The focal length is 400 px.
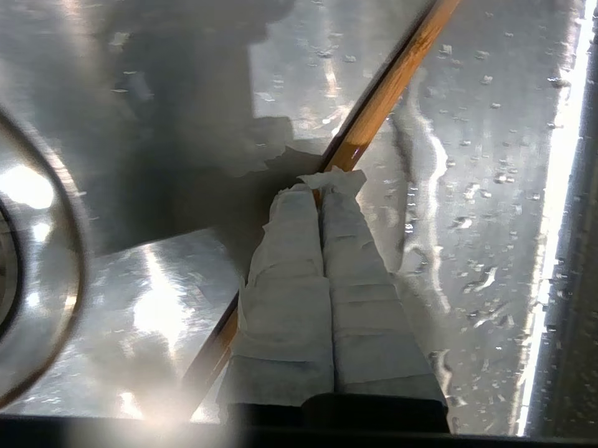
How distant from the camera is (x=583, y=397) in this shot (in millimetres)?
190

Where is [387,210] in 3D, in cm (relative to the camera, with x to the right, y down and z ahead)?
(3.2, -0.5, 15.1)

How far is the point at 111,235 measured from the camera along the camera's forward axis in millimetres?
122

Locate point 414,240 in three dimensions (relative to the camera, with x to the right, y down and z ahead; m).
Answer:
(0.044, 0.006, 0.158)

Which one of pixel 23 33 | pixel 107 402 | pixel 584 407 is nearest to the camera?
pixel 23 33

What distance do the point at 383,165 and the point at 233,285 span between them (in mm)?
68

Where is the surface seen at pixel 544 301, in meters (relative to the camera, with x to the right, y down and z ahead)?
(0.110, 0.035, 0.184)

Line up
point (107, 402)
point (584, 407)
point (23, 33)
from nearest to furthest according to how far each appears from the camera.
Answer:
point (23, 33) → point (107, 402) → point (584, 407)

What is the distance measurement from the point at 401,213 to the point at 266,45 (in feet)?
0.25

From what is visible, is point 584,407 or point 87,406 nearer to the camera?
point 87,406

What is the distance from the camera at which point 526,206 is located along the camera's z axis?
0.17m

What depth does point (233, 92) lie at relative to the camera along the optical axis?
0.398 feet

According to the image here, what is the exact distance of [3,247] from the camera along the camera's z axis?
0.11m

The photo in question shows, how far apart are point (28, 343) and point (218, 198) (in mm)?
78

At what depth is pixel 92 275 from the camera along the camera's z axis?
0.12 metres

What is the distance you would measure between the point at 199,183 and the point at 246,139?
2.1 centimetres

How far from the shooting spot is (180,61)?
0.374 feet

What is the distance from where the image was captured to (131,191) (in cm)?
12.1

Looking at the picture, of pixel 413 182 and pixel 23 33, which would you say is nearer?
pixel 23 33

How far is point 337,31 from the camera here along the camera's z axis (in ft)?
0.41

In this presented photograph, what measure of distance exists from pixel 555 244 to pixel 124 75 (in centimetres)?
17.8

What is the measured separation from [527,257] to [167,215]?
0.15m
